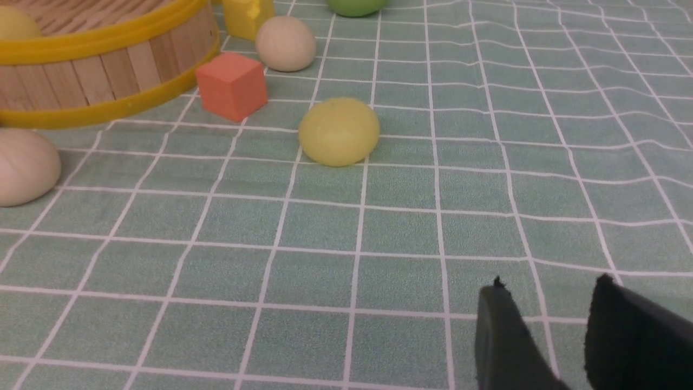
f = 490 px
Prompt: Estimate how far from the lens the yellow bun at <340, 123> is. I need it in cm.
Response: Looks like 29.8cm.

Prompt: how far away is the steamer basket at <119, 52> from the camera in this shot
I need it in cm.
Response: The depth is 33.7cm.

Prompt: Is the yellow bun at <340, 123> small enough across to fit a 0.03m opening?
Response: no

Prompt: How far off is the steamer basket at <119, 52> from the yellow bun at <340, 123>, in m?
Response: ~0.166m

